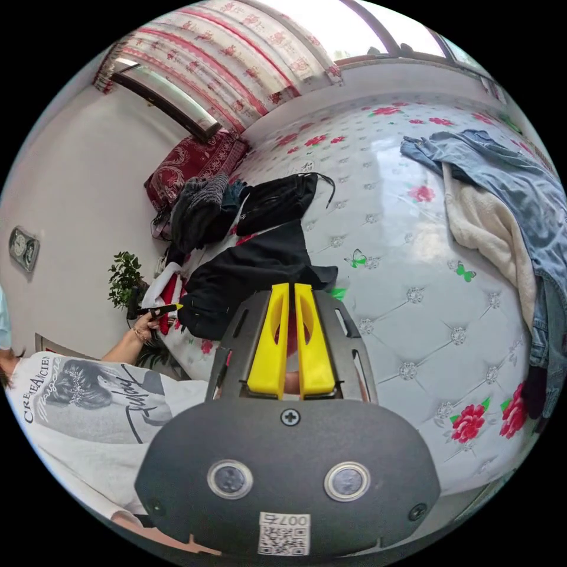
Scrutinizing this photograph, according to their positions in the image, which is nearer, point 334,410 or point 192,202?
point 334,410

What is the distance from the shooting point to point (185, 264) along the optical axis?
3.992 feet

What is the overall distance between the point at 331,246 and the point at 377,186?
1.034ft

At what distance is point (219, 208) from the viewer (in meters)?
0.736

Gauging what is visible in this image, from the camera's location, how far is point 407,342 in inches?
11.79

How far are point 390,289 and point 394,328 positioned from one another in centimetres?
9.9

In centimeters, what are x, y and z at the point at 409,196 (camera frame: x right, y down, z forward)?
(42.1, -31.1, 40.6)

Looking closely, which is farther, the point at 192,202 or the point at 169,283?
the point at 169,283

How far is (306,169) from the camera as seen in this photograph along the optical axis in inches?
31.16

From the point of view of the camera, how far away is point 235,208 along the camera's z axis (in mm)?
832

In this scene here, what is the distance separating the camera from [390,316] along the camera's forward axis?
0.342 m

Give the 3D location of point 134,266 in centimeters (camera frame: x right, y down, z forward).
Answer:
(-128.6, -19.8, 108.5)

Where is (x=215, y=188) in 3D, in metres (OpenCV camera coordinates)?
(-0.355, -0.526, 0.730)

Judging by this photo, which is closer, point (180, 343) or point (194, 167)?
point (180, 343)

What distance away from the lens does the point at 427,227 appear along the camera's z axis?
348 mm

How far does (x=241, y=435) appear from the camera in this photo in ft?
0.131

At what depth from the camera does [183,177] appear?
4.125 feet

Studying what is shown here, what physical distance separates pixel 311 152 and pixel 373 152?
452mm

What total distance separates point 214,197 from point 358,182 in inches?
25.96

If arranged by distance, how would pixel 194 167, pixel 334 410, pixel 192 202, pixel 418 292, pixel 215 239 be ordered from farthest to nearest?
pixel 194 167 > pixel 215 239 > pixel 192 202 > pixel 418 292 > pixel 334 410

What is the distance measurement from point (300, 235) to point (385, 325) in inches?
16.82

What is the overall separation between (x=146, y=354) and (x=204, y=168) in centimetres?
221.9

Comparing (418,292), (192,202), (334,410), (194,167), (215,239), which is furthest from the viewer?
(194,167)
